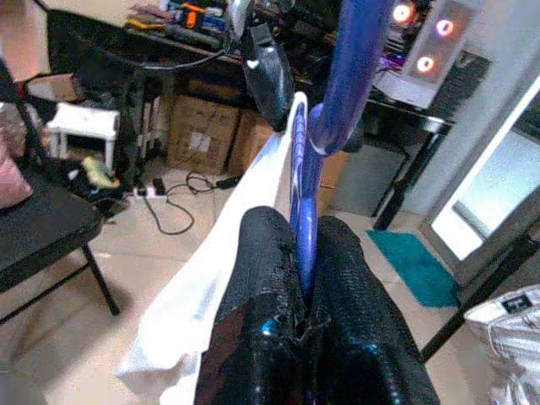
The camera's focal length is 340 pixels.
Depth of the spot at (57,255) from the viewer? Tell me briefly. From where the picture was taken, the spot at (57,255) is about 0.795 metres away.
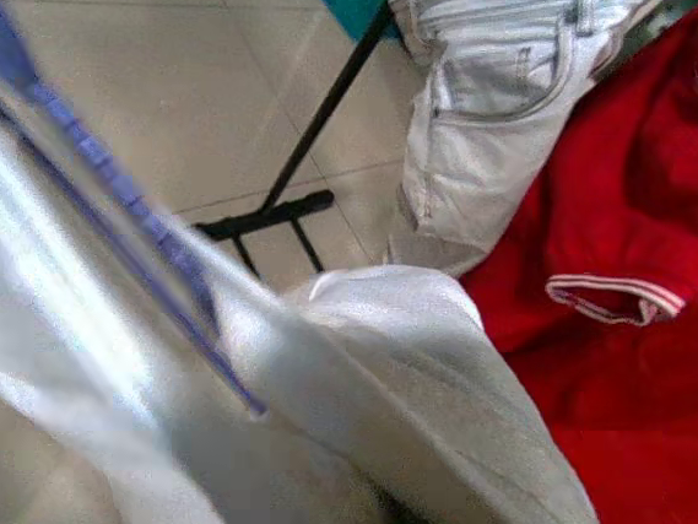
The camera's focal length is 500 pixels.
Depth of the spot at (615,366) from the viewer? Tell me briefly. From where the picture was taken, the spot at (615,366) is about 0.492 metres away.
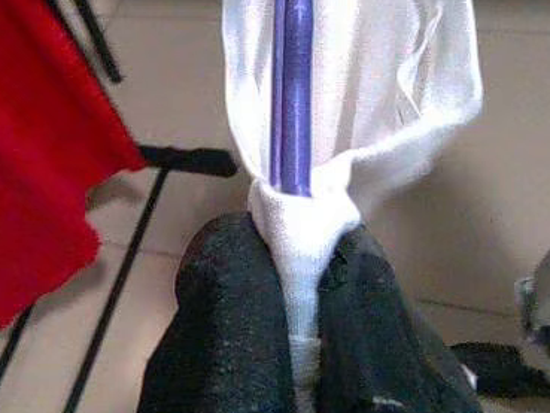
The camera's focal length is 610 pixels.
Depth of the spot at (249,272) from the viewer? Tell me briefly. From where the picture was taken, the spot at (249,272) is about 0.073 metres away.
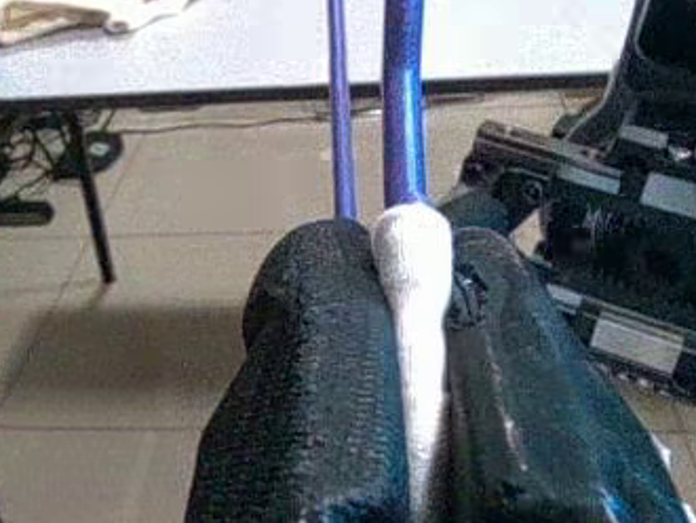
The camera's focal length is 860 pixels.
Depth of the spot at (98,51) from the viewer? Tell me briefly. From where the picture was taken, the spot at (98,51) is about 0.891 metres away.
